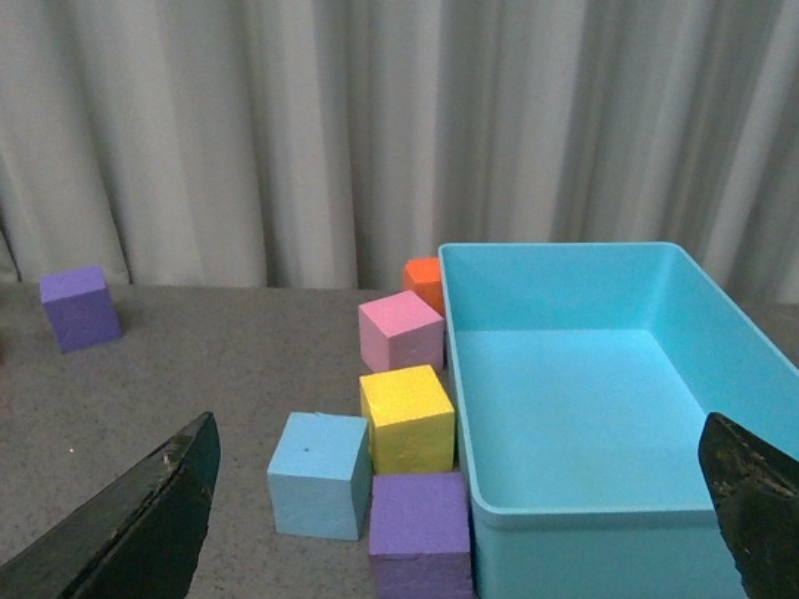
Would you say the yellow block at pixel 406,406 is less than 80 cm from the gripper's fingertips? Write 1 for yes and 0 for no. 1
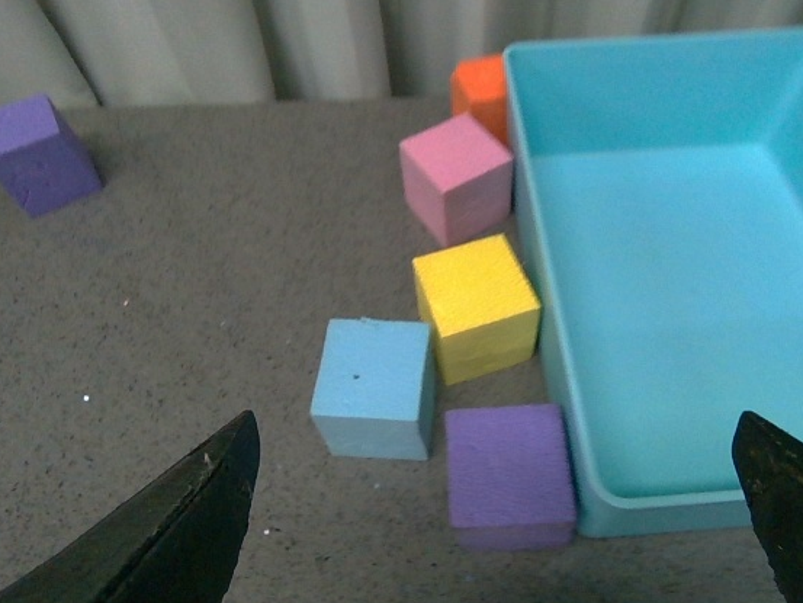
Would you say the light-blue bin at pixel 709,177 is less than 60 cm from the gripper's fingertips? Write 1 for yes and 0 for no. 1
